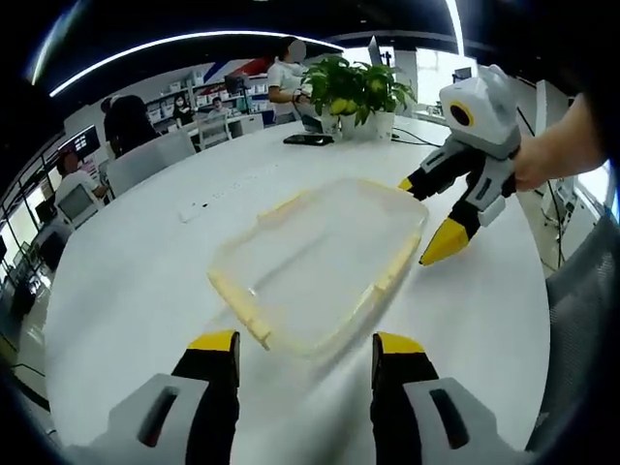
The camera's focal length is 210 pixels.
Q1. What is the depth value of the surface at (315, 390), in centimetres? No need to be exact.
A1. 12 cm.

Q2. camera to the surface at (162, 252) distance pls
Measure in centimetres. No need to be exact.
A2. 25 cm.

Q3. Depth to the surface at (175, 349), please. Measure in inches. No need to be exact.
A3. 6 in.

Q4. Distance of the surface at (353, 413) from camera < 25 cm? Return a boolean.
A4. True

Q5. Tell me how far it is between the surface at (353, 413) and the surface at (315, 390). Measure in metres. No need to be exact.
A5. 0.03 m.

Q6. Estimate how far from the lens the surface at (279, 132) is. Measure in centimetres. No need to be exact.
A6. 87 cm.

